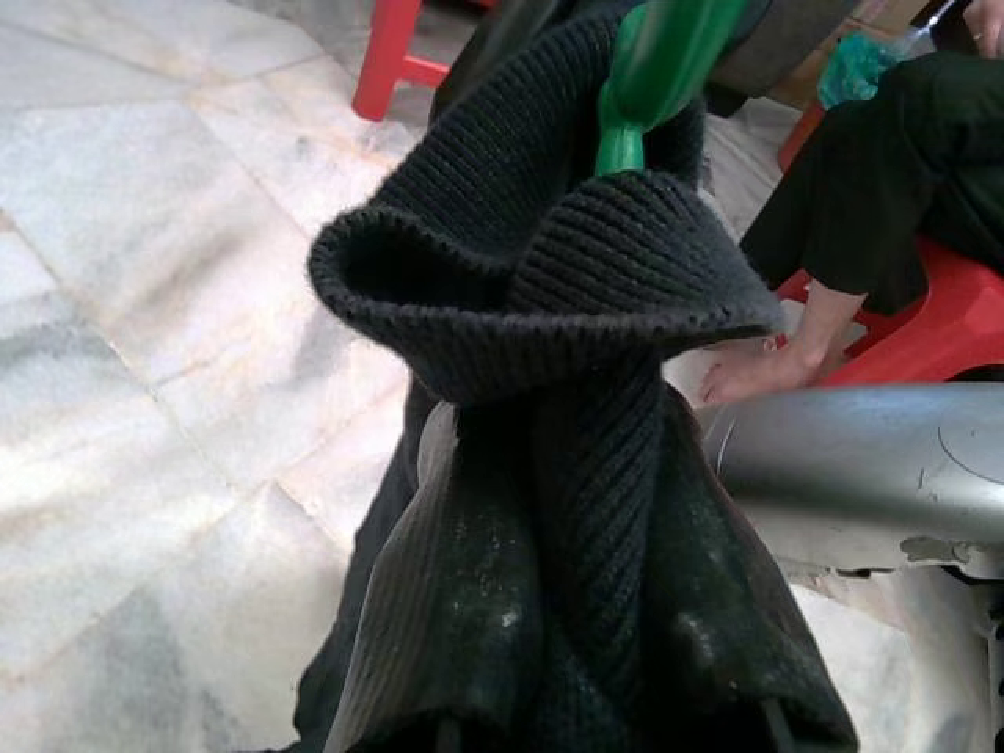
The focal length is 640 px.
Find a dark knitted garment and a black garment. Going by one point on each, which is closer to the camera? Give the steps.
Dark knitted garment: pixel (573, 595), depth ≈ 5.7 cm
Black garment: pixel (901, 163), depth ≈ 80.6 cm
Comparison: 5.7 < 80.6
Closer to the camera: dark knitted garment
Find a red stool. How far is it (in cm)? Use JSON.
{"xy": [388, 63], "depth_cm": 109.3}
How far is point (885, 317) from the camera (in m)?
1.034
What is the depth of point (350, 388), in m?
0.927
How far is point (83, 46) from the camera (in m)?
1.049
